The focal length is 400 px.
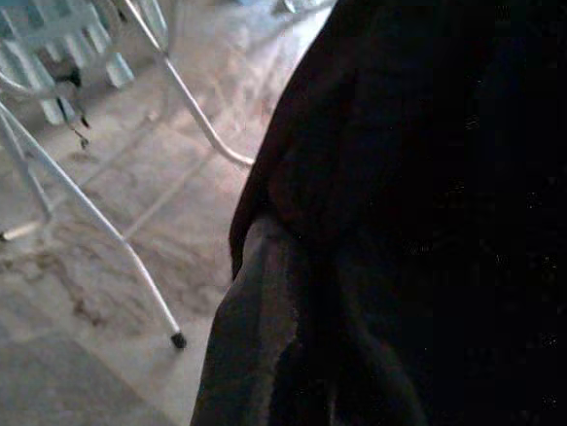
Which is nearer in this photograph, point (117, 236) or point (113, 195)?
point (117, 236)

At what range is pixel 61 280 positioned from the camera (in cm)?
90.5

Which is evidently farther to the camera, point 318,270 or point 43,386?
point 43,386

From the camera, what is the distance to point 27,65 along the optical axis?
113.0cm

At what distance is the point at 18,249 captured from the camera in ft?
3.160

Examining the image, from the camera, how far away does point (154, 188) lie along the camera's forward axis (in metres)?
1.053

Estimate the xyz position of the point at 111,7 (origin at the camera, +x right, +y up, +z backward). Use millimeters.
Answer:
(-325, 389, -739)

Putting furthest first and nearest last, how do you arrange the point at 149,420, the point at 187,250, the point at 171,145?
1. the point at 171,145
2. the point at 187,250
3. the point at 149,420

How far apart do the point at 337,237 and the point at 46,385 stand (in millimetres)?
917

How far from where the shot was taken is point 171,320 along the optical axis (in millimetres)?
799

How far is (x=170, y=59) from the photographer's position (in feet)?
2.764

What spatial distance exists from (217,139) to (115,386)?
560 mm

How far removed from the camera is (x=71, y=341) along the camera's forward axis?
82.5 centimetres

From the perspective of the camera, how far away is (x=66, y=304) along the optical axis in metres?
0.872

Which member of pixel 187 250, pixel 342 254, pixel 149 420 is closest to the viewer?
pixel 342 254

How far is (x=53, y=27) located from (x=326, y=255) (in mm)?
1375

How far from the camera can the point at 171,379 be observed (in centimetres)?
77.0

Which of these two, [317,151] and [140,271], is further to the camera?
[140,271]

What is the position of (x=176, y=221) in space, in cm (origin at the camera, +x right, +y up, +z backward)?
(-26.6, -2.0, -98.5)

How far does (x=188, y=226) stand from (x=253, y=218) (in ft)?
3.028

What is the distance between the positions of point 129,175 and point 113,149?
0.143m

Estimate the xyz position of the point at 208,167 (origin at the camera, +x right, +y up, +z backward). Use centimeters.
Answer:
(-20.6, 12.5, -109.0)

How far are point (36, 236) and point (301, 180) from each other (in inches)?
43.27
